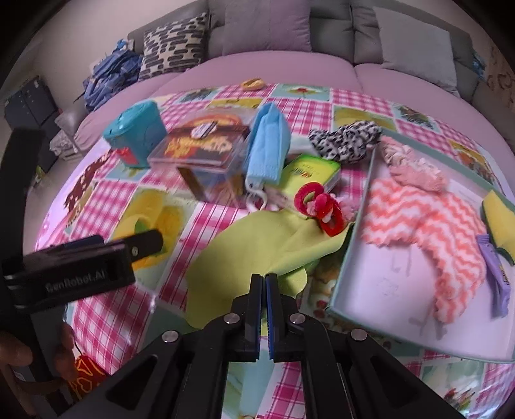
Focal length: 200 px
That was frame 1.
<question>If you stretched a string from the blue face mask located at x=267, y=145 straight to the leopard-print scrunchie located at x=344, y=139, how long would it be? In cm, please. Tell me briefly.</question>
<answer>Straight line: 8.6 cm.</answer>
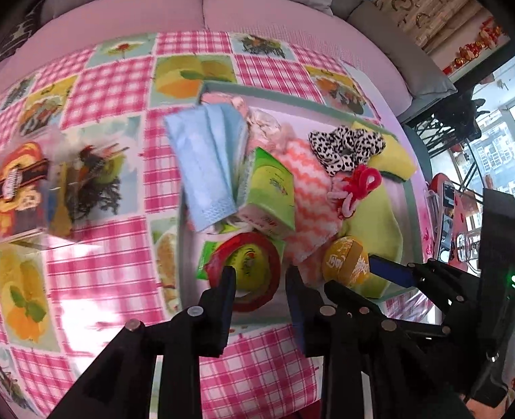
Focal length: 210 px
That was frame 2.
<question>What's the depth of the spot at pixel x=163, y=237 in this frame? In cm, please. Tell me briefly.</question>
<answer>About 16.6 cm.</answer>
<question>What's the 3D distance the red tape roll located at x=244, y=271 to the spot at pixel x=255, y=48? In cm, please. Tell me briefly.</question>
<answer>Close to 35.4 cm.</answer>
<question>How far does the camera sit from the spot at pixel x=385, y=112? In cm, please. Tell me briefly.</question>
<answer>34.6 cm or so.</answer>
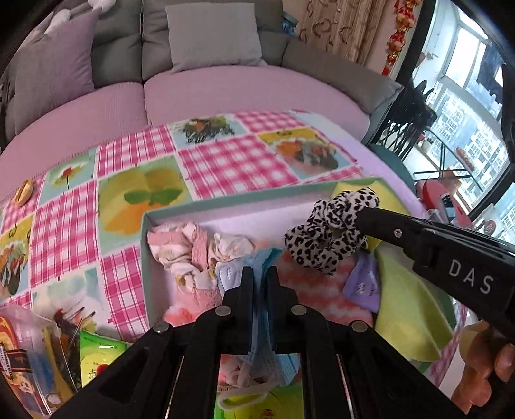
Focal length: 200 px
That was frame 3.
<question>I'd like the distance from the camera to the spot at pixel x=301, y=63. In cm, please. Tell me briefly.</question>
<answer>Around 73.6 cm.</answer>
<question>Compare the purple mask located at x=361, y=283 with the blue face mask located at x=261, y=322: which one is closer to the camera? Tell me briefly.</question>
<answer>The nearer one is the blue face mask.</answer>
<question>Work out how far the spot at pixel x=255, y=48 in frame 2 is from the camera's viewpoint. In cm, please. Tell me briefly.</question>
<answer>Close to 28.3 cm.</answer>
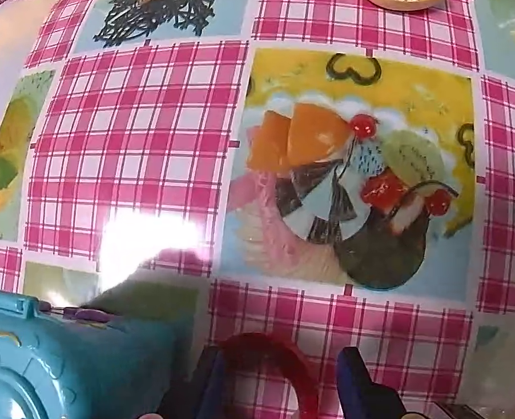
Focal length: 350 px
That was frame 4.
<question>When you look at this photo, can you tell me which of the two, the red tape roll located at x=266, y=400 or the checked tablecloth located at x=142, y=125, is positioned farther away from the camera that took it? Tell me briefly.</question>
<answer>The checked tablecloth lies farther out.</answer>
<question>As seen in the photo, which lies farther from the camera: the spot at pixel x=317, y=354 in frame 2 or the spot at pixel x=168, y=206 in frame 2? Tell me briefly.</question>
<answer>The spot at pixel x=168, y=206 in frame 2 is the farther one.</answer>
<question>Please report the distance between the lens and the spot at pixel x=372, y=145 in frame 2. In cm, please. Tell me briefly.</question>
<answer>17.9 cm or so.</answer>
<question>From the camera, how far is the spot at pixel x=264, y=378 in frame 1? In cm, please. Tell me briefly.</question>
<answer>The spot at pixel x=264, y=378 in frame 1 sits about 11.5 cm away.</answer>
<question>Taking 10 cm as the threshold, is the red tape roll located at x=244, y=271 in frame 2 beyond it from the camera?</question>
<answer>yes</answer>
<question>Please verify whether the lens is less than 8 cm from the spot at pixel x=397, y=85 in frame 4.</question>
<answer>no</answer>
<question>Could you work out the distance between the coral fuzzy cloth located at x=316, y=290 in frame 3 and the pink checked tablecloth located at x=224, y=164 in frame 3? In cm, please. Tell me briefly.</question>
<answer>About 18.3 cm, straight-line.</answer>
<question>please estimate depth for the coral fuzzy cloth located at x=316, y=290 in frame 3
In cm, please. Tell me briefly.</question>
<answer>Around 14.7 cm.</answer>
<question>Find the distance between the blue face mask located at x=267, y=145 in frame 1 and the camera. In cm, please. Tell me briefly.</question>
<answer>It's roughly 15.8 cm from the lens.</answer>
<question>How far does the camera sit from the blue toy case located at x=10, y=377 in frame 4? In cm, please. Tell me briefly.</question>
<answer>Looks like 7.1 cm.</answer>
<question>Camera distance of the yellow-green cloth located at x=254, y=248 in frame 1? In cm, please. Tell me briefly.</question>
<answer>Around 14.9 cm.</answer>
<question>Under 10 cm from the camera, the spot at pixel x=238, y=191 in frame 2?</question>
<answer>no</answer>
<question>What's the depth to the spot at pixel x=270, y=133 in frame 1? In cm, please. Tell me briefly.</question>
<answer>Its depth is about 16.3 cm.</answer>
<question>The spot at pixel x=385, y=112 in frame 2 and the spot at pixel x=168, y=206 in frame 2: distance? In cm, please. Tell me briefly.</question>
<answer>Around 44.3 cm.</answer>
